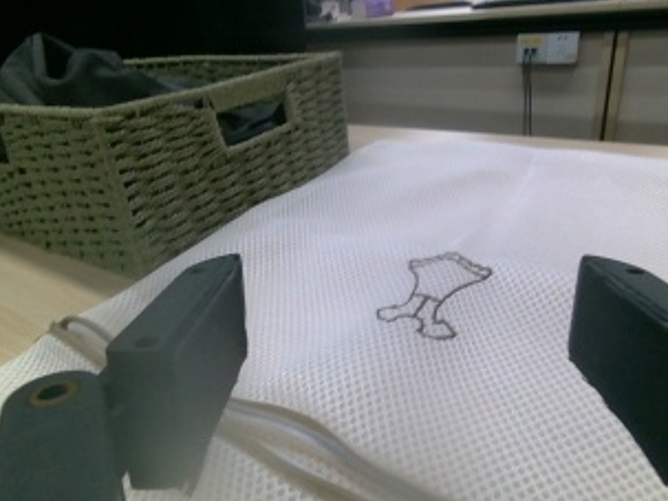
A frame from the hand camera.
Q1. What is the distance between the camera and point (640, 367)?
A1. approximately 0.077 metres

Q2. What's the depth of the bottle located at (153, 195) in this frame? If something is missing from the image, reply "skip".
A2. skip

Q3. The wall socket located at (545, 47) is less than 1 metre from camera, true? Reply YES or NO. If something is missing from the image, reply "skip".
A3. NO

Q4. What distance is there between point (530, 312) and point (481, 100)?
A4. approximately 1.505 metres

